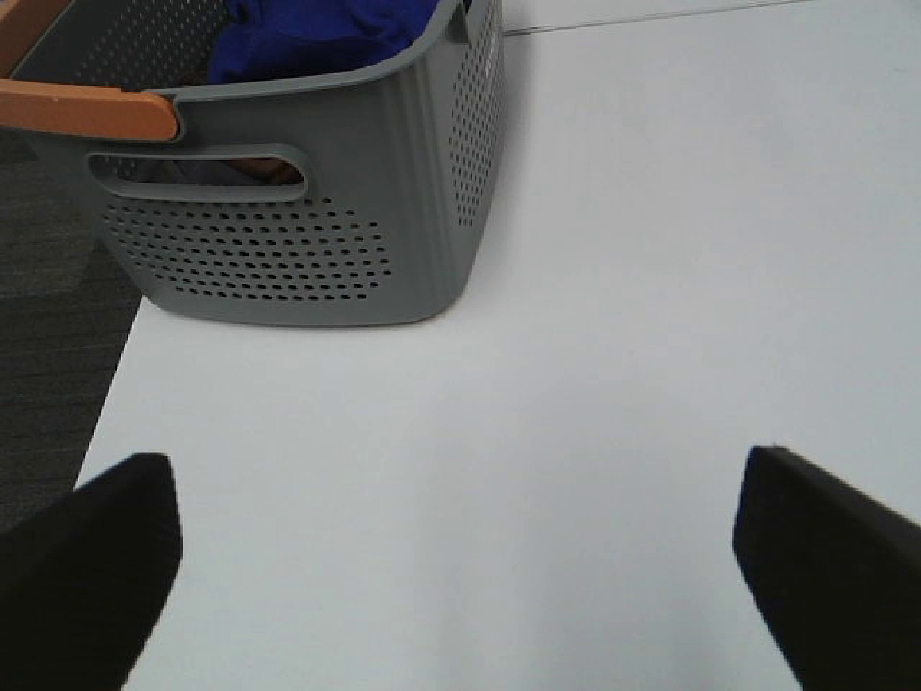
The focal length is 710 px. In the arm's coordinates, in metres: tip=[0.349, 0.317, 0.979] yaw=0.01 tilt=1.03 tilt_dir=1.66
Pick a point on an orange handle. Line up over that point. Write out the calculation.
Orange handle: pixel (87, 108)
Spot straight below the gripper: below the picture
Offset right in the picture ≈ -0.183 m
Offset up in the picture ≈ 0.233 m
Picture right, in the arm's axes = (cos(yaw), sin(yaw)) = (cos(0.01), sin(0.01)) = (1.000, 0.010)
Picture up, in the arm's axes = (-sin(yaw), cos(yaw)) = (-0.010, 1.000)
Move = offset right × picture right + offset up × picture up = -0.183 × (1.000, 0.010) + 0.233 × (-0.010, 1.000) = (-0.185, 0.231) m
Target = tip + move = (0.349, 0.317) + (-0.185, 0.231) = (0.164, 0.548) m
Length of the move = √((-0.185)² + 0.231²) = 0.296 m
Already lined up (within 0.02 m)? 0.296 ≥ 0.02, so no
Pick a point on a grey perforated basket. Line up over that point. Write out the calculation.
Grey perforated basket: pixel (289, 216)
Spot straight below the gripper: below the picture
Offset right in the picture ≈ -0.107 m
Offset up in the picture ≈ 0.230 m
Picture right, in the arm's axes = (cos(yaw), sin(yaw)) = (cos(0.01), sin(0.01)) = (1.000, 0.010)
Picture up, in the arm's axes = (-sin(yaw), cos(yaw)) = (-0.010, 1.000)
Move = offset right × picture right + offset up × picture up = -0.107 × (1.000, 0.010) + 0.230 × (-0.010, 1.000) = (-0.109, 0.229) m
Target = tip + move = (0.349, 0.317) + (-0.109, 0.229) = (0.240, 0.546) m
Length of the move = √((-0.109)² + 0.229²) = 0.254 m
Already lined up (within 0.02 m)? 0.254 ≥ 0.02, so no
